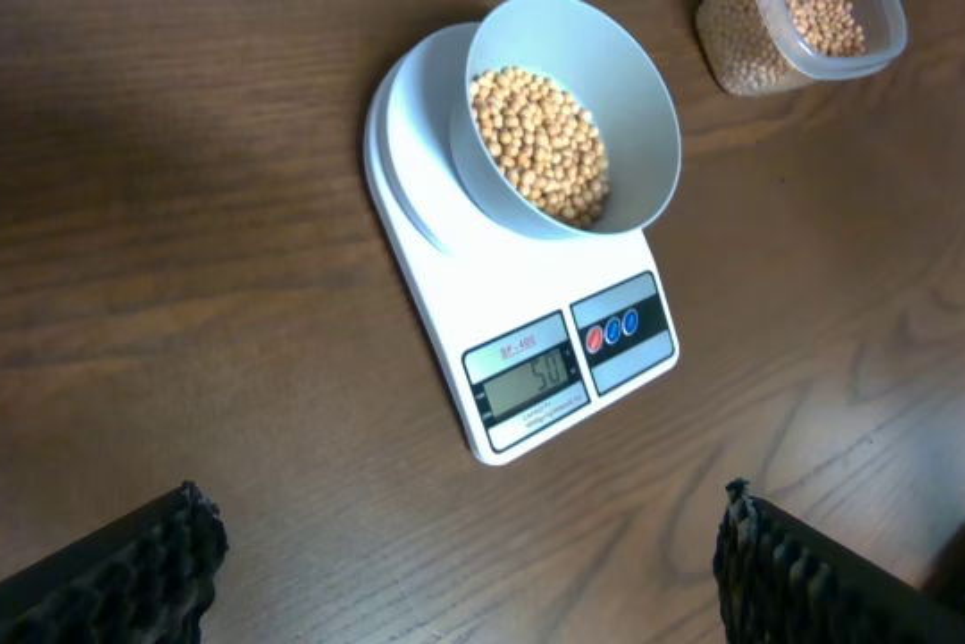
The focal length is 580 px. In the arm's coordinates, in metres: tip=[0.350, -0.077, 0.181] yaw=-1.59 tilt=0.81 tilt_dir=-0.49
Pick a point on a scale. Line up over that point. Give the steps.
Scale: pixel (547, 321)
Spot straight below the gripper: (287, 488)
Offset right in the picture ≈ 0.126 m
Offset up in the picture ≈ 0.087 m
Picture right, in the arm's axes = (cos(yaw), sin(yaw)) = (cos(-1.59), sin(-1.59)) = (-0.019, -1.000)
Picture up, in the arm's axes = (-sin(yaw), cos(yaw)) = (1.000, -0.019)
Move = offset right × picture right + offset up × picture up = 0.126 × (-0.019, -1.000) + 0.087 × (1.000, -0.019) = (0.085, -0.128) m
Target = tip + move = (0.350, -0.077) + (0.085, -0.128) = (0.435, -0.205) m
Length of the move = √(0.085² + (-0.128)²) = 0.154 m
Lined up before the move (within 0.02 m)? 0.154 ≥ 0.02, so no
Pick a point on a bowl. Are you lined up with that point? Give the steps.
Bowl: pixel (551, 36)
Spot straight below the gripper: (287, 488)
Offset right in the picture ≈ 0.101 m
Offset up in the picture ≈ 0.224 m
Picture right, in the arm's axes = (cos(yaw), sin(yaw)) = (cos(-1.59), sin(-1.59)) = (-0.019, -1.000)
Picture up, in the arm's axes = (-sin(yaw), cos(yaw)) = (1.000, -0.019)
Move = offset right × picture right + offset up × picture up = 0.101 × (-0.019, -1.000) + 0.224 × (1.000, -0.019) = (0.222, -0.105) m
Target = tip + move = (0.350, -0.077) + (0.222, -0.105) = (0.572, -0.182) m
Length of the move = √(0.222² + (-0.105)²) = 0.246 m
Lined up (within 0.02 m)? 0.246 ≥ 0.02, so no
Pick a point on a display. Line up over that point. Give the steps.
Display: pixel (538, 374)
Spot straight below the gripper: (287, 488)
Offset right in the picture ≈ 0.122 m
Offset up in the picture ≈ 0.058 m
Picture right, in the arm's axes = (cos(yaw), sin(yaw)) = (cos(-1.59), sin(-1.59)) = (-0.019, -1.000)
Picture up, in the arm's axes = (-sin(yaw), cos(yaw)) = (1.000, -0.019)
Move = offset right × picture right + offset up × picture up = 0.122 × (-0.019, -1.000) + 0.058 × (1.000, -0.019) = (0.056, -0.123) m
Target = tip + move = (0.350, -0.077) + (0.056, -0.123) = (0.406, -0.200) m
Length of the move = √(0.056² + (-0.123)²) = 0.135 m
Lined up before the move (within 0.02 m)? 0.135 ≥ 0.02, so no
